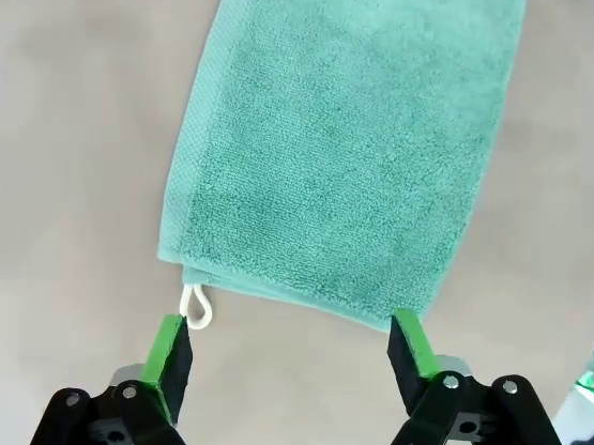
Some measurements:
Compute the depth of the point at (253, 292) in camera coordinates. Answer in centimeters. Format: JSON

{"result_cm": 24.2}

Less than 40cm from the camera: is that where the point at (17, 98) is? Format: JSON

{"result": true}

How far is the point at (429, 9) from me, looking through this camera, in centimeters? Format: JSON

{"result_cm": 20.4}

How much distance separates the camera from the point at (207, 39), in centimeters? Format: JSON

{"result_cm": 19.9}

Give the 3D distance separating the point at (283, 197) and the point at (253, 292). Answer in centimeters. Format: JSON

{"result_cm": 6.4}

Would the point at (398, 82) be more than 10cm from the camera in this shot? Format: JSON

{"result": true}

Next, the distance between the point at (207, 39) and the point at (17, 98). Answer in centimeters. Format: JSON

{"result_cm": 12.9}

